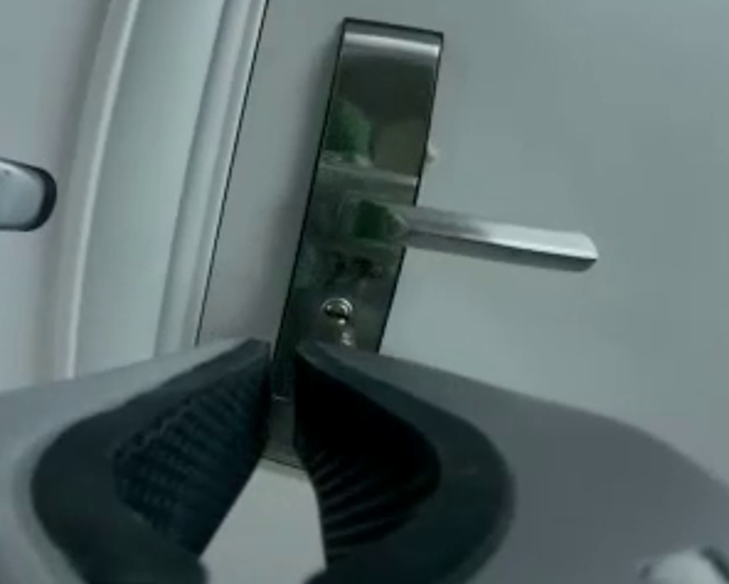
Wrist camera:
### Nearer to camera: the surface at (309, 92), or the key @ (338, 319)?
the surface at (309, 92)

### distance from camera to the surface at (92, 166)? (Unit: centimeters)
approximately 23.6 centimeters

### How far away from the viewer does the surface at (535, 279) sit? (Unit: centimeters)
approximately 27.6 centimeters

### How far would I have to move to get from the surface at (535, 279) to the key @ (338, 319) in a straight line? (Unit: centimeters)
approximately 14.3 centimeters

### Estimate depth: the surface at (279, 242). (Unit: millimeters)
approximately 267 millimeters

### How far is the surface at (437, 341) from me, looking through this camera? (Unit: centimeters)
approximately 28.9 centimeters

